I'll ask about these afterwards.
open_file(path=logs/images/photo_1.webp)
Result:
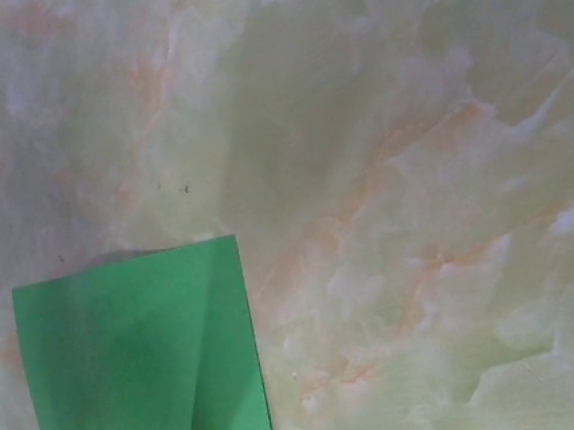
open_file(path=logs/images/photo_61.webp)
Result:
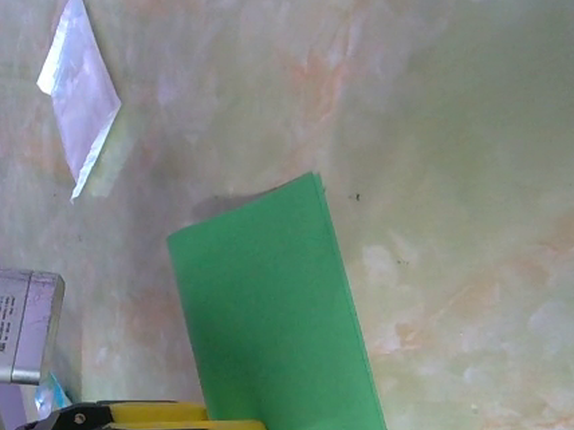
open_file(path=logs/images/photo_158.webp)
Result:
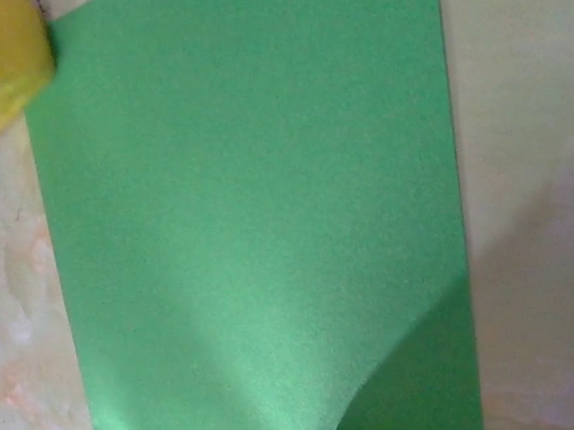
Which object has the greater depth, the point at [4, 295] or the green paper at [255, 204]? the point at [4, 295]
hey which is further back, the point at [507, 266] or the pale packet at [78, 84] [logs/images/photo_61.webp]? the pale packet at [78, 84]
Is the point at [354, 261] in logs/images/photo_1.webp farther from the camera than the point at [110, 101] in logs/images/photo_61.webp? no
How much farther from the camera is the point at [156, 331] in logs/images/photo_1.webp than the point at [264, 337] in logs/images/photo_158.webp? 124 mm
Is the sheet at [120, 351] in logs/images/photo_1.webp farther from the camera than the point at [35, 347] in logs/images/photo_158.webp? yes
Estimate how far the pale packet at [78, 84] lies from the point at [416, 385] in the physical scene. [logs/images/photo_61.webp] 304 mm
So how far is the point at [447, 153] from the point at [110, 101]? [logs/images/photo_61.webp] 239 mm
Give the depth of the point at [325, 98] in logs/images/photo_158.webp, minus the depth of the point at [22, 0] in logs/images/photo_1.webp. -192 mm
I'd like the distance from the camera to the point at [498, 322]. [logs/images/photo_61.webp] 145 mm
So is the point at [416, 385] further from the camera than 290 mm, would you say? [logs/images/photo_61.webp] no
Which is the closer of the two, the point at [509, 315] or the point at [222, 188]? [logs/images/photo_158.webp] the point at [509, 315]
